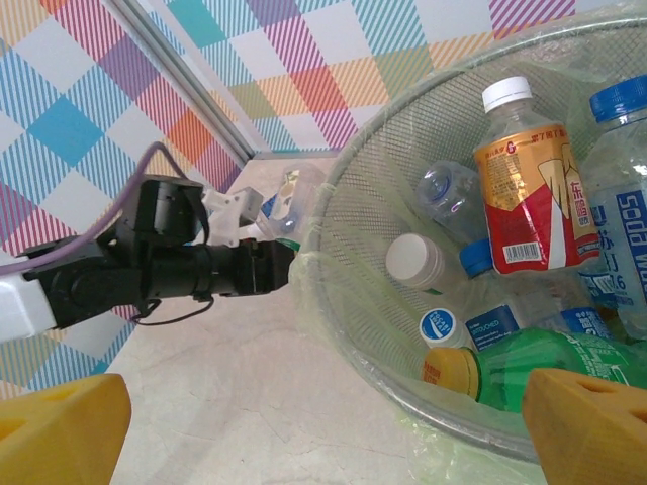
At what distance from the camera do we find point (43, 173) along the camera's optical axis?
66.3 cm

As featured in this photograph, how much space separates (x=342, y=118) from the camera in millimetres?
742

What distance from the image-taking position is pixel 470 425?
14.8cm

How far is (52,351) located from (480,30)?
849mm

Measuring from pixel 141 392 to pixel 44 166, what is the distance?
1.352 ft

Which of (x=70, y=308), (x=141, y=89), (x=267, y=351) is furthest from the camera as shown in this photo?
(x=141, y=89)

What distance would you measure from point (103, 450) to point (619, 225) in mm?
285

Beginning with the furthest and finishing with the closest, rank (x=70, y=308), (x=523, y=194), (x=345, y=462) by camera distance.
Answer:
(x=345, y=462), (x=70, y=308), (x=523, y=194)

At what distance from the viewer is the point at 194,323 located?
68.6 cm

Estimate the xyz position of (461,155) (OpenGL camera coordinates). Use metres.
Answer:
(0.118, 0.074, -0.328)

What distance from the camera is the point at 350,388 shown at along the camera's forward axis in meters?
0.483

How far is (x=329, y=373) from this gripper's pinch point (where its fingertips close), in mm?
437

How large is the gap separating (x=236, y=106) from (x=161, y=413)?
616 millimetres

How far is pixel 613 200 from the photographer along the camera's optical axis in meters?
0.242

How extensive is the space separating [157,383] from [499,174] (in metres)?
0.605

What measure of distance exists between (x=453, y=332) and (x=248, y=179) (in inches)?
26.76

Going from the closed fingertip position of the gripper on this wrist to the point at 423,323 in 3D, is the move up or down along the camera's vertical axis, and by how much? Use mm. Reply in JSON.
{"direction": "down", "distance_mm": 27}

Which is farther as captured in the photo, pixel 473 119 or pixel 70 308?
pixel 70 308

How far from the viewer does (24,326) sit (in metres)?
0.313

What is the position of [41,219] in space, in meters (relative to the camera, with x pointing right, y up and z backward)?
(-0.470, 0.041, -0.667)

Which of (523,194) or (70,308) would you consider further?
(70,308)

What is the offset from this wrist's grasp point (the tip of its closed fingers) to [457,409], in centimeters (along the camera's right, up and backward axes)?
(5.3, -3.0, -6.3)

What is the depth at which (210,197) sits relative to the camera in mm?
456

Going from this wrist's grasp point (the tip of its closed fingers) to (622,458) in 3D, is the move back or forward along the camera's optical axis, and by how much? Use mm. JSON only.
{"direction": "back", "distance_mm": 28}

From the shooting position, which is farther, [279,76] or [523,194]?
[279,76]

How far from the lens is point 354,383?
0.484 m

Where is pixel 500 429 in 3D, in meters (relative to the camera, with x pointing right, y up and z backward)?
(0.067, -0.068, -0.145)
